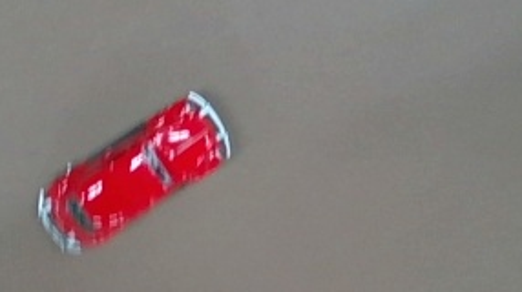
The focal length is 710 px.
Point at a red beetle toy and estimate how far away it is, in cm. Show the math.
Position in the image: (135, 174)
Edges: (46, 231), (220, 118)
Size in pixels = √((220 - 46)² + (231 - 118)²) = 207 px
Real size ≈ 12.4 cm
Depth = focal length · real size / size in pixels = 710 · 12.4 / 207 = 42.5 cm
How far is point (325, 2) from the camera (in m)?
0.413
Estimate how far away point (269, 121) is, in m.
0.425
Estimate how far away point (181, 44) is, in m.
0.415
